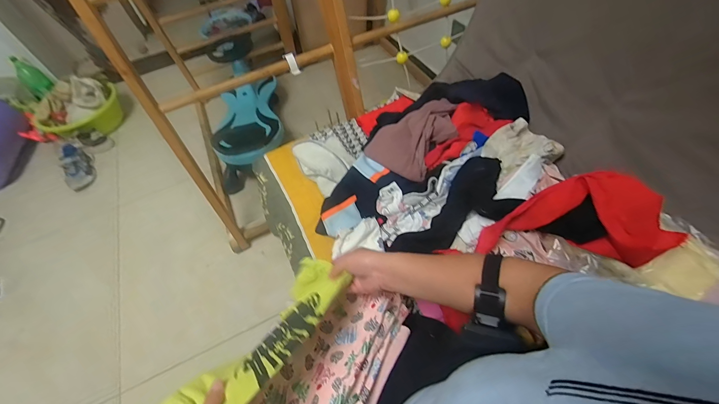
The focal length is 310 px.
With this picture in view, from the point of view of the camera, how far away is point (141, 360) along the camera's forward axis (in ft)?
3.349

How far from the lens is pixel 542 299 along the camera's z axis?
0.347 metres

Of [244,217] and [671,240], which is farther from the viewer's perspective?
[244,217]

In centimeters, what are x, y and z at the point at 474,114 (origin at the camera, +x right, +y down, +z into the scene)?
(30.0, -22.9, 81.1)

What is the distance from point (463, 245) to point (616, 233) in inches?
10.25

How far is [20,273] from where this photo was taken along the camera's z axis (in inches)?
52.60

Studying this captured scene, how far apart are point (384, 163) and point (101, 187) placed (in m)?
1.670

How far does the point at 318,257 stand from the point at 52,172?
180.0 centimetres

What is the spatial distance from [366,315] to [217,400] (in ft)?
0.820

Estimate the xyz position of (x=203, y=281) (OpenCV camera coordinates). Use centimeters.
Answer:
(-59.2, 30.4, 117.9)

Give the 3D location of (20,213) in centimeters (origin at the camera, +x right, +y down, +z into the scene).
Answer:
(-166.9, 5.9, 152.3)

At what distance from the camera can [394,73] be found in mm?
1885

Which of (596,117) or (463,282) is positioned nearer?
(463,282)

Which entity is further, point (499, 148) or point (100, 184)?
point (100, 184)

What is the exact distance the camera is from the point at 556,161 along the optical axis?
78.0 cm

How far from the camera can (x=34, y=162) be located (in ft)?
5.405

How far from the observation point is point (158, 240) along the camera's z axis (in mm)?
1286

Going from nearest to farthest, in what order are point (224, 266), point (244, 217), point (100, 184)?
point (224, 266) → point (244, 217) → point (100, 184)

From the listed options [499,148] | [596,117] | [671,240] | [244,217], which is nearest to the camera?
[671,240]

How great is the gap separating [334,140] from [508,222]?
1.693ft

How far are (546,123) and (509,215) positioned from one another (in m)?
0.350

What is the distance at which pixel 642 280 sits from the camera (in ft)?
1.699

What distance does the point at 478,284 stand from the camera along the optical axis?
40.0 centimetres
